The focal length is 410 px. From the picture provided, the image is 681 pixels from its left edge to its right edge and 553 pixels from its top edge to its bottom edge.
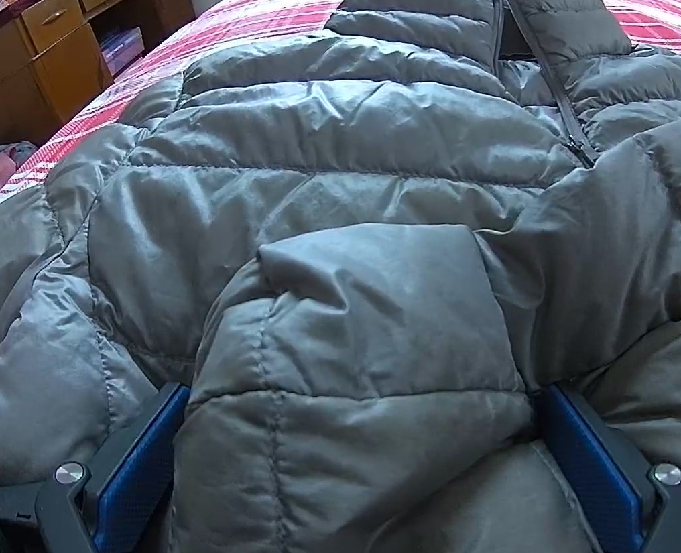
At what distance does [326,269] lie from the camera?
0.085 m

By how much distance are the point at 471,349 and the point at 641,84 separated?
191 mm

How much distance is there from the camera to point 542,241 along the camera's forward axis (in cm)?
9.6

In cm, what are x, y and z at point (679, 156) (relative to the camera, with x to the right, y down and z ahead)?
(10.9, -3.8, 9.5)

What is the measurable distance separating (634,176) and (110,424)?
0.162 m

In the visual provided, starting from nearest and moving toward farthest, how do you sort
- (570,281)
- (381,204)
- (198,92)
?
(570,281) → (381,204) → (198,92)

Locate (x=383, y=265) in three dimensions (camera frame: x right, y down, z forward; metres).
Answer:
(0.009, -0.002, 0.088)

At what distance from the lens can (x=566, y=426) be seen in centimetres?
8.1

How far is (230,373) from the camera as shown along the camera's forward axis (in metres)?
0.076

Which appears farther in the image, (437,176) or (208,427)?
(437,176)

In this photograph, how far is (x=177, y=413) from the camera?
0.094 meters

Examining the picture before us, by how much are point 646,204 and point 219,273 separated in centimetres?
12.4

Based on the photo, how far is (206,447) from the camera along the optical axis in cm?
7.1

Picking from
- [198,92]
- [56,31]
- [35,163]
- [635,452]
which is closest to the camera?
[635,452]

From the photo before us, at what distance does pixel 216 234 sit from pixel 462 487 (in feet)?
0.303

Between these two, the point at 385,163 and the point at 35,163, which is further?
the point at 35,163

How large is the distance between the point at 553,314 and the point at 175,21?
2.145 metres

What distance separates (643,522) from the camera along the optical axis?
0.048m

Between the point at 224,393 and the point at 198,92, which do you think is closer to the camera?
the point at 224,393

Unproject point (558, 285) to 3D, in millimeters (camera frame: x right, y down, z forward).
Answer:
(55, 3, 94)

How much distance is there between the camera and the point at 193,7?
1.721 meters

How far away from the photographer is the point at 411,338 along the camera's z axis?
0.079m
